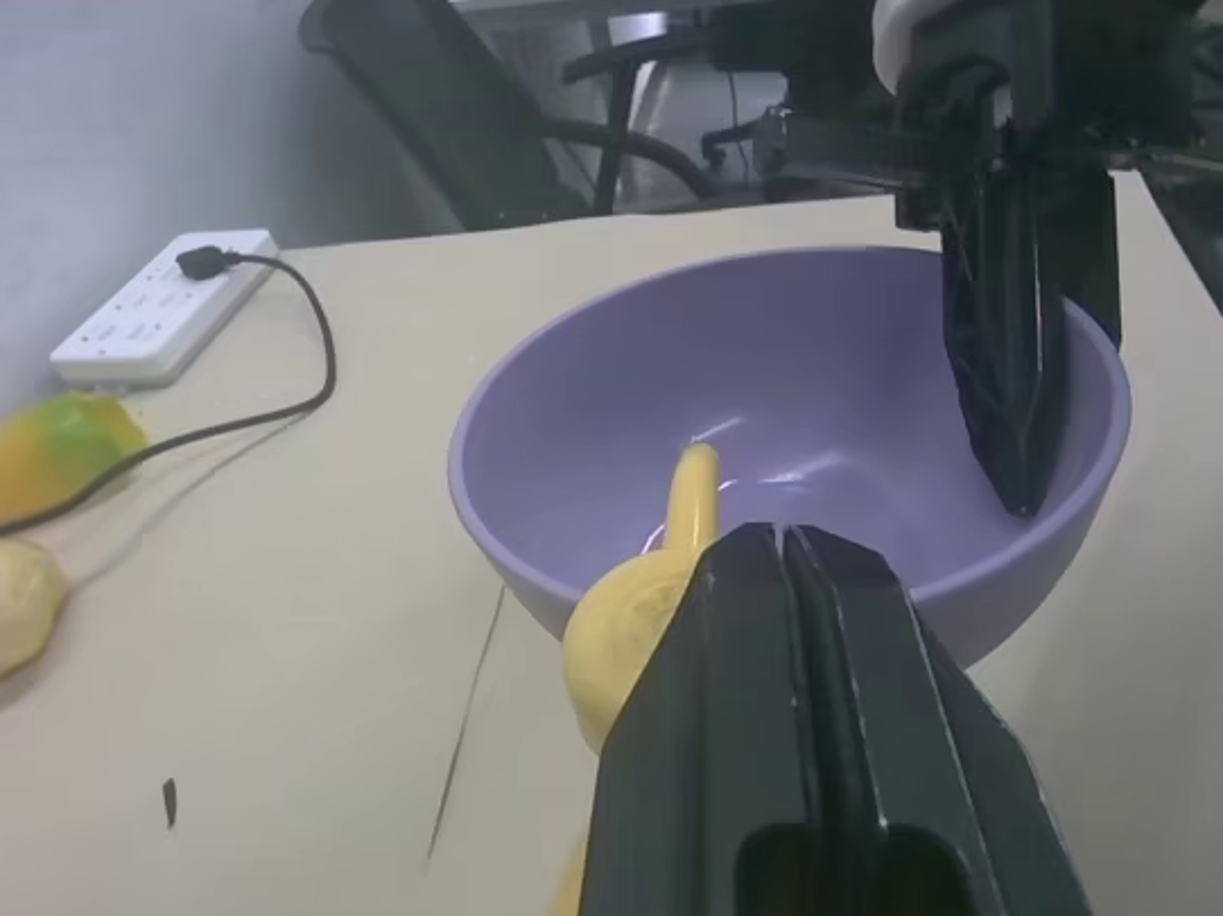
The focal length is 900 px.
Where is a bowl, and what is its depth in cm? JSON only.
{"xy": [792, 419], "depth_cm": 24.4}
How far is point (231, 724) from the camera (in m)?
0.383
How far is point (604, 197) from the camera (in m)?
1.364
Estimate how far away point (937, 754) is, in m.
0.061
